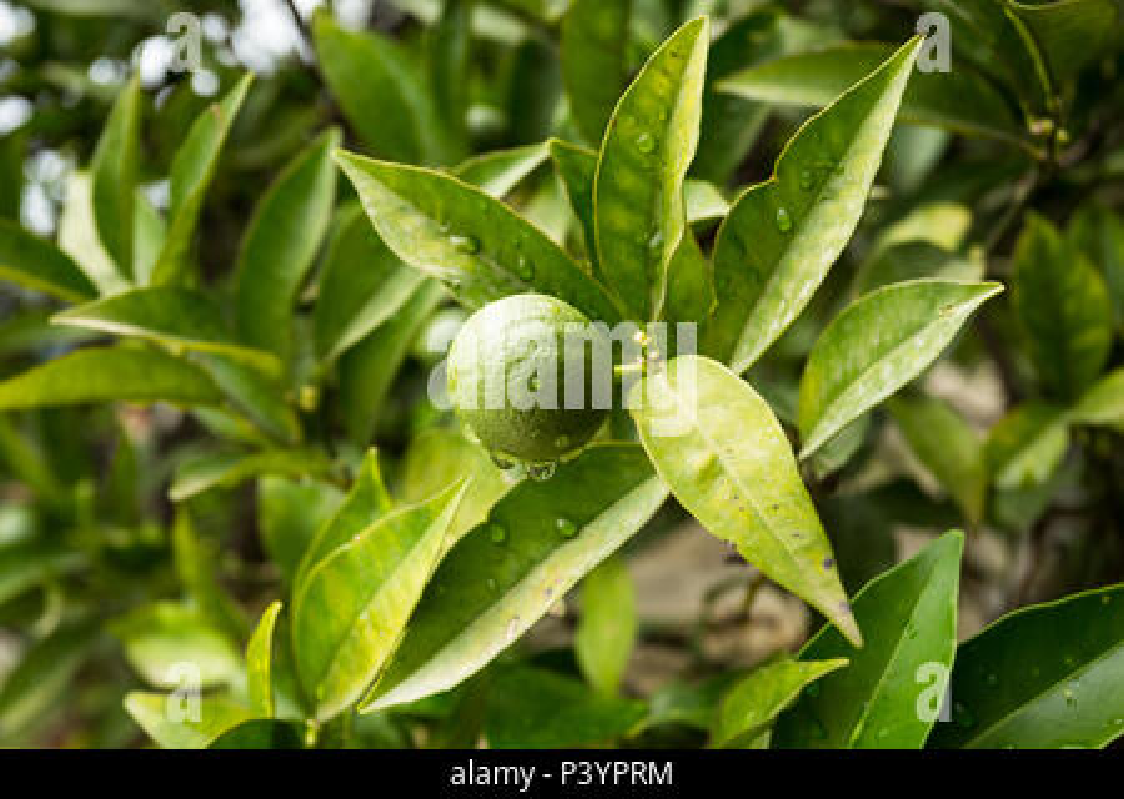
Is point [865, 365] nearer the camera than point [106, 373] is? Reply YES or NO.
YES

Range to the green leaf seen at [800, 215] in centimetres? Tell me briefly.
From the lens, the green leaf seen at [800, 215] is about 33.9cm away.

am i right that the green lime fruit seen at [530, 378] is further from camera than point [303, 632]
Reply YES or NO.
NO

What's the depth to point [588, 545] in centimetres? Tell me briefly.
From where the picture was taken, point [588, 545] is about 33.7cm away.

